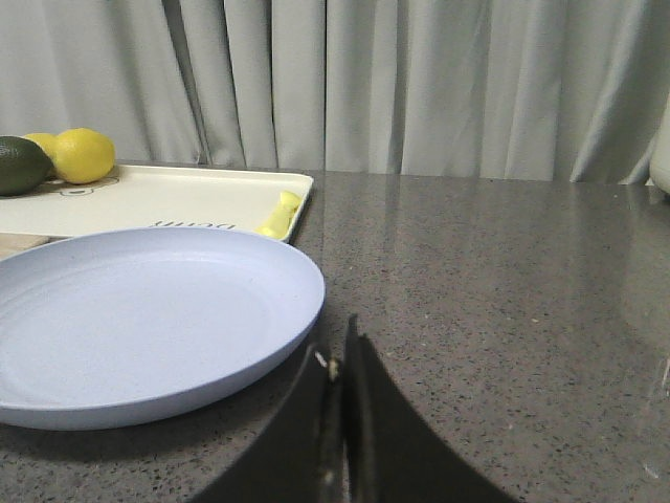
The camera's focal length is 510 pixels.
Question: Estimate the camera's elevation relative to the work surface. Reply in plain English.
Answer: It's 0.174 m up.

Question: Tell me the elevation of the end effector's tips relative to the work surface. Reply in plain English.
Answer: The tips are 0.103 m up.

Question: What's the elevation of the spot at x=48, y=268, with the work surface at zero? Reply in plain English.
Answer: Its height is 0.019 m.

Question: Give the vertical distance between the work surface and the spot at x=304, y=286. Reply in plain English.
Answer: It's 0.022 m up.

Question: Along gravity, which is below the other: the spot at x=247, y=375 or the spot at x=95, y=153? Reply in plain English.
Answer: The spot at x=247, y=375 is lower.

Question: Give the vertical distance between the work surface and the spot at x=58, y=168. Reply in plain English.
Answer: Its height is 0.033 m.

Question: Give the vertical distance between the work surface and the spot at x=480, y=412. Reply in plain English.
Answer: It's 0.000 m up.

